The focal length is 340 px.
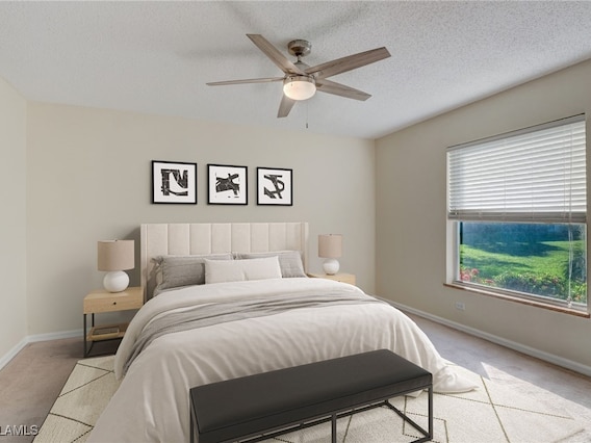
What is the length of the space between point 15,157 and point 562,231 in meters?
5.34

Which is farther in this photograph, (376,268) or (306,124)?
(376,268)

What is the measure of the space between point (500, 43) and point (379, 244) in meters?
3.41

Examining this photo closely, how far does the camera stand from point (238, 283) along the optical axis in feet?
11.2

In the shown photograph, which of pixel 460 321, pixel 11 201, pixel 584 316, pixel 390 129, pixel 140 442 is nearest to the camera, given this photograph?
pixel 140 442

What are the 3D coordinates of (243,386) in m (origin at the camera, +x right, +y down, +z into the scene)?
(-0.27, 0.87, 1.81)

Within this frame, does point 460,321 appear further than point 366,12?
Yes

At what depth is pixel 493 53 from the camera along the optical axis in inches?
107

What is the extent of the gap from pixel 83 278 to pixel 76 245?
378mm

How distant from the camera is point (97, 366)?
3087mm

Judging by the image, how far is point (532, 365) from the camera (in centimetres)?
306

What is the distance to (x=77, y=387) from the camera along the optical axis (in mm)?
2684

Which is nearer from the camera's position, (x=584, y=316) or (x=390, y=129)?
(x=584, y=316)

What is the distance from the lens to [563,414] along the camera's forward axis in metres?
2.27

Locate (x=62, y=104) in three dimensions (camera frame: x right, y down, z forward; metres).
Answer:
(-2.60, -1.31, 3.86)

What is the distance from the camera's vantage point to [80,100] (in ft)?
12.3

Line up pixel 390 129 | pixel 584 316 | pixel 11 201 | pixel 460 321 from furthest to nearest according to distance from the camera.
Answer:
pixel 390 129
pixel 460 321
pixel 11 201
pixel 584 316

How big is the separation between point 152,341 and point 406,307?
3.79m

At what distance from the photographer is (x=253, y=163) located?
4.72 metres

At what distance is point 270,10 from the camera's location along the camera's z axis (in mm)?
2157

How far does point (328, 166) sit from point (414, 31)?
2878 millimetres

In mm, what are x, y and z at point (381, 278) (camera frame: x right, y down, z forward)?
(1376, 908, 5455)

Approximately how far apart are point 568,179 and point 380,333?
223 centimetres
